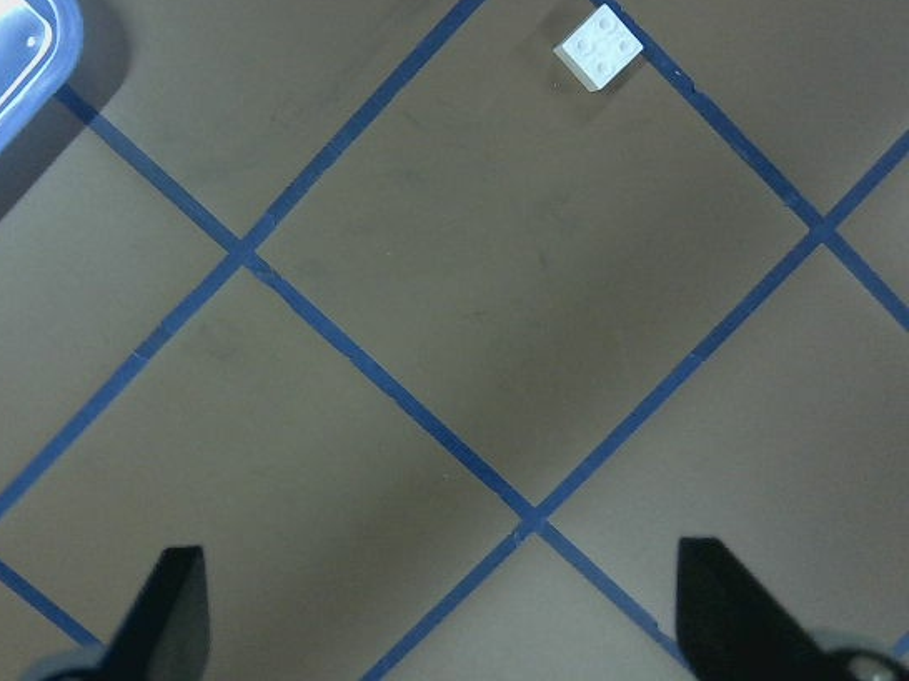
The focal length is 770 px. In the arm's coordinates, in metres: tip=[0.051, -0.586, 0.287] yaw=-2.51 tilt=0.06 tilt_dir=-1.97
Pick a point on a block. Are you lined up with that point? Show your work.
Block: pixel (600, 49)
Where the gripper would land: (377, 341)
Error right in the image ≈ 0.120 m
Error up in the image ≈ 0.157 m
Image right, in the arm's axes = (cos(yaw), sin(yaw)) = (cos(-2.51), sin(-2.51)) = (-0.807, -0.590)
Image up, in the arm's axes = (-sin(yaw), cos(yaw)) = (0.590, -0.807)
Move = error right × image right + error up × image up = 0.120 × (-0.807, -0.590) + 0.157 × (0.590, -0.807) = (-0.004, -0.197) m
Goal = tip + move = (0.051, -0.586) + (-0.004, -0.197) = (0.047, -0.783) m
Distance to move = √((-0.004)² + (-0.197)²) = 0.197 m
Lined up (within 0.02 m)? 0.197 ≥ 0.02, so no
